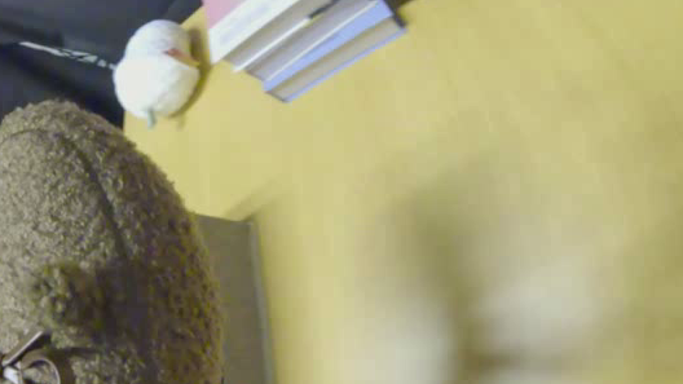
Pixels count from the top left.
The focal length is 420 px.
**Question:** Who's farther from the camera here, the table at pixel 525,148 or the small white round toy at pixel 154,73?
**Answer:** The small white round toy

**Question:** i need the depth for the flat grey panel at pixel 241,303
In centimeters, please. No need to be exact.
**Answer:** 37 centimeters

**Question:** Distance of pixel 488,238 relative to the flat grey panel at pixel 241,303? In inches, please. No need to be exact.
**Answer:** 9 inches

